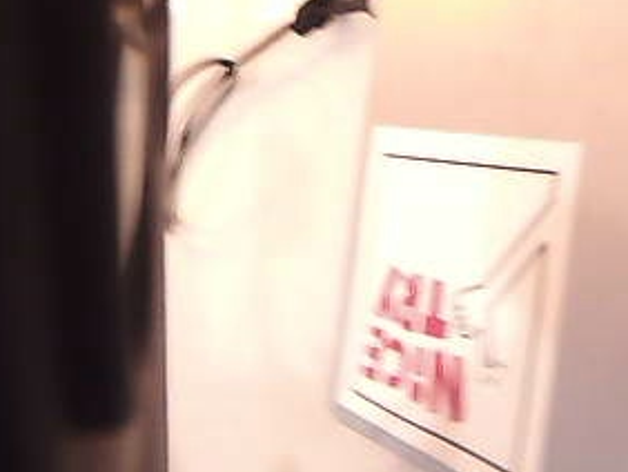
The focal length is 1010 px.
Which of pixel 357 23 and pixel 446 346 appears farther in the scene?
pixel 357 23

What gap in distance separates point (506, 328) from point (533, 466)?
34mm

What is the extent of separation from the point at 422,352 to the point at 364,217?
0.172ft

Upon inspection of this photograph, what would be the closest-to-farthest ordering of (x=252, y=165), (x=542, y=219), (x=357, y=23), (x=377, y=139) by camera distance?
(x=542, y=219), (x=377, y=139), (x=357, y=23), (x=252, y=165)

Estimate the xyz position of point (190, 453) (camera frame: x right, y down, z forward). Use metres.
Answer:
(-0.057, 0.100, 0.473)

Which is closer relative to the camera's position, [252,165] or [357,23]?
[357,23]

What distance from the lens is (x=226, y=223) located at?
462mm

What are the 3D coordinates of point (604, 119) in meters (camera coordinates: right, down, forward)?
(0.068, -0.028, 0.246)

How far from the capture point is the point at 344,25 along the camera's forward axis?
39.1 centimetres

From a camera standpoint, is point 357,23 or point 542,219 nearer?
point 542,219

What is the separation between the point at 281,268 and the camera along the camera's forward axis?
1.365 ft

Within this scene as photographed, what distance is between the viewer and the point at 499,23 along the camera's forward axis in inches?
11.02

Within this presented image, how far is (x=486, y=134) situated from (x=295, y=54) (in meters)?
0.159

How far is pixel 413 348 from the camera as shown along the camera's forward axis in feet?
0.993

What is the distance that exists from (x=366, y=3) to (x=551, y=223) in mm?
130

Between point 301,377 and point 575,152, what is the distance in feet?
0.570

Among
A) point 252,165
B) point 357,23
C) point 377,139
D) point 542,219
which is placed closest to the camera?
point 542,219

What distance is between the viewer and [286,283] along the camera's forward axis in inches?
16.19

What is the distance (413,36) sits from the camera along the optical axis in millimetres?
315

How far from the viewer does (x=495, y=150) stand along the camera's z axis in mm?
278

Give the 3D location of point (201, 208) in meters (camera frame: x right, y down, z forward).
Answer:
(-0.054, -0.013, 0.488)

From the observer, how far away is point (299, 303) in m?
0.401

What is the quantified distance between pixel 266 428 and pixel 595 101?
0.713ft
